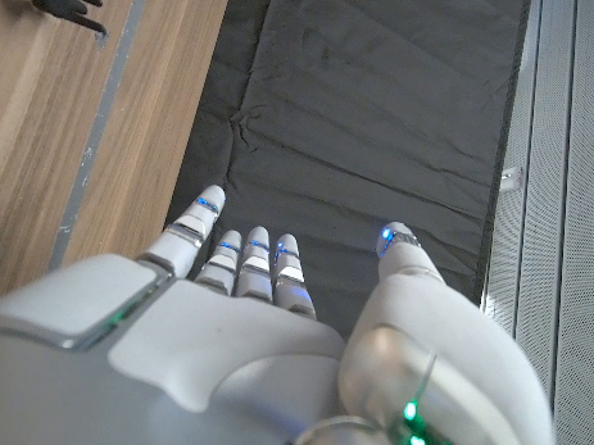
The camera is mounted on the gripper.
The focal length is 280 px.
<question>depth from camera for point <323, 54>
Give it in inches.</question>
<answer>About 28 inches.</answer>
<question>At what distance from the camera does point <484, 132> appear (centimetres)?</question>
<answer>The camera is 84 centimetres from point <484, 132>.</answer>
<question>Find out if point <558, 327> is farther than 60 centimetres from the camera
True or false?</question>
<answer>True.</answer>
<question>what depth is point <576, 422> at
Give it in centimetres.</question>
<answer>Estimated at 107 centimetres.</answer>
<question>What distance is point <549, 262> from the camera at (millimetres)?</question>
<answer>1309 millimetres.</answer>
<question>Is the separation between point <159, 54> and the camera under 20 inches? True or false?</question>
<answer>True.</answer>
